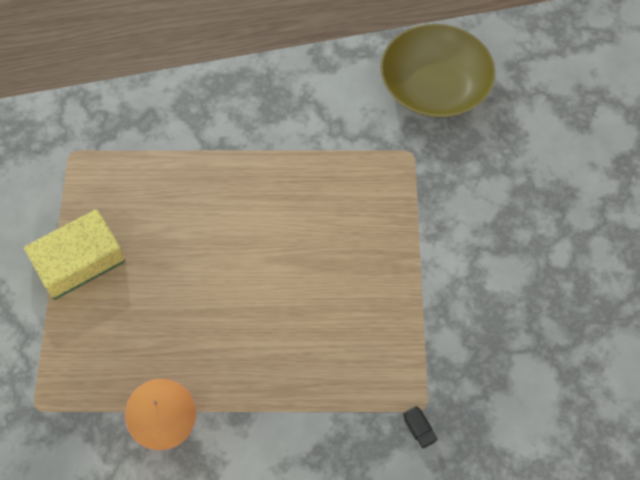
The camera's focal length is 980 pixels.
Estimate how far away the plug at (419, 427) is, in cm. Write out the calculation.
Physical size ≈ 4.3 cm
Opposite edges: (409, 409), (430, 444)
Size in pixels = √((430 - 409)² + (444 - 409)²) = 41 px
Depth = focal length × physical size / size in pixels = 980 × 4.3 / 41 = 102.8 cm
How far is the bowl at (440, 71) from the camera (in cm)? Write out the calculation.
Physical size ≈ 14.4 cm
Opposite edges: (381, 71), (495, 71)
Size in pixels = 495 - 381 = 114 px
Depth = focal length × physical size / size in pixels = 980 × 14.4 / 114 = 123.8 cm
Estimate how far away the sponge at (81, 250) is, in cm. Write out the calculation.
Physical size ≈ 9.3 cm
Opposite edges: (38, 273), (112, 234)
Size in pixels = √((112 - 38)² + (273 - 234)²) = 84 px
Depth = focal length × physical size / size in pixels = 980 × 9.3 / 84 = 108.5 cm
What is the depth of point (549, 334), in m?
1.110
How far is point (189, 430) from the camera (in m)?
1.017
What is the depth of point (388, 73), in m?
1.252
